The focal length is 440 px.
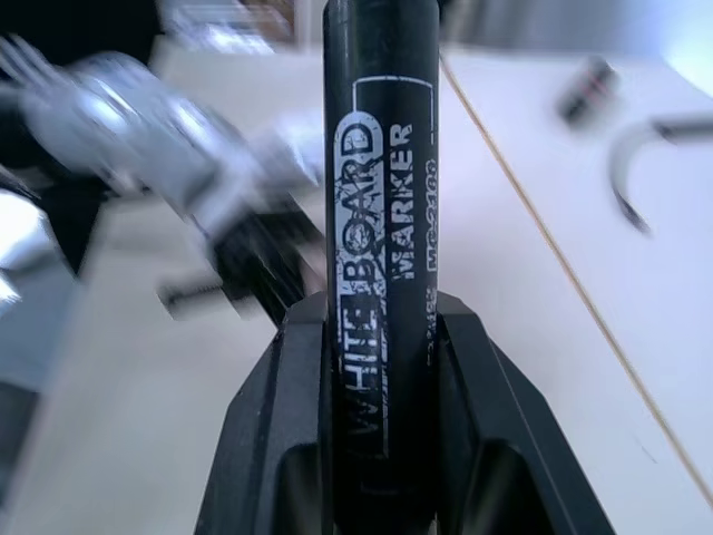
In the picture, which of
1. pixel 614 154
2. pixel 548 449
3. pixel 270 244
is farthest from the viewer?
pixel 614 154

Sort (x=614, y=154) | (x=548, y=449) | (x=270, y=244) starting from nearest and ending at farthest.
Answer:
(x=548, y=449) < (x=270, y=244) < (x=614, y=154)

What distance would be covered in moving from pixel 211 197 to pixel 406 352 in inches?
7.31

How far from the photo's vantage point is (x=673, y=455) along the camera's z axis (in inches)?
10.74

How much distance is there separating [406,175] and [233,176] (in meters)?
0.180

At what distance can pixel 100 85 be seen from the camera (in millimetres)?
245

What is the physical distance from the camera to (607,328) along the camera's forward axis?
1.090 ft

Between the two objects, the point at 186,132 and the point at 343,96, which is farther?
the point at 186,132

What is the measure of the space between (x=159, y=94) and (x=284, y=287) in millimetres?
137

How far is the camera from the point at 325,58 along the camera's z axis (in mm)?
71

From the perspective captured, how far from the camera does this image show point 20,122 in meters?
0.264

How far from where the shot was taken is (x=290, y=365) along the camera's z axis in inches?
2.61

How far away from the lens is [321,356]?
0.222 ft

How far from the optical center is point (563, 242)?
386 mm

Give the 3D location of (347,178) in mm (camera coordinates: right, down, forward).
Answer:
(-1, -14, 68)

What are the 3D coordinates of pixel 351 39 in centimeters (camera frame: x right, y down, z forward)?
(0.0, -3.5, 6.7)

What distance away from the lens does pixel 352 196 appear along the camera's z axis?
2.66 inches

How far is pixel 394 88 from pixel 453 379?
1.77 inches

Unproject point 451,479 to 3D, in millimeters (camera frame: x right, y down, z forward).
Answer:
(15, 31, 64)

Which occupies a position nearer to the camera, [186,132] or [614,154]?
[186,132]

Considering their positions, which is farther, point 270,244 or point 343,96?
point 270,244

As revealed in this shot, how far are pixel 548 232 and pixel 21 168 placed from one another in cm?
41.3
